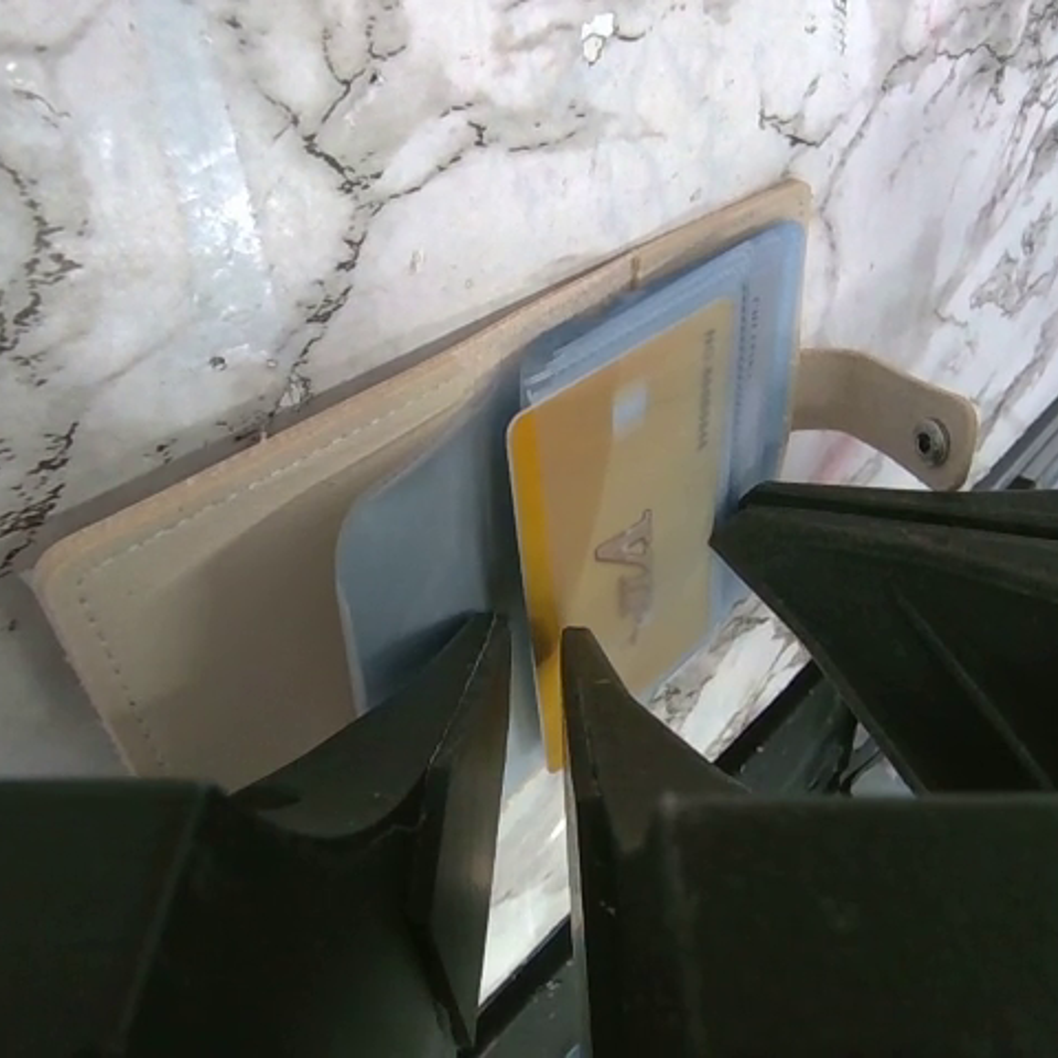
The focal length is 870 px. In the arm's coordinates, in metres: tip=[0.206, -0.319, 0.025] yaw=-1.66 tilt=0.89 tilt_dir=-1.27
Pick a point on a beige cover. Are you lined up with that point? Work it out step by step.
Beige cover: pixel (188, 605)
Spot straight below the gripper: (524, 647)
Offset right in the image ≈ -0.050 m
Offset up in the image ≈ 0.035 m
Image right, in the arm's axes = (cos(yaw), sin(yaw)) = (cos(-1.66), sin(-1.66)) = (-0.089, -0.996)
Image up, in the arm's axes = (-sin(yaw), cos(yaw)) = (0.996, -0.089)
Move = offset right · image right + offset up · image up = -0.050 · (-0.089, -0.996) + 0.035 · (0.996, -0.089) = (0.039, 0.047) m
Target = tip + move = (0.206, -0.319) + (0.039, 0.047) = (0.245, -0.272) m
Length of the move = √(0.039² + 0.047²) = 0.061 m
Lined up (within 0.02 m)? 0.061 ≥ 0.02, so no
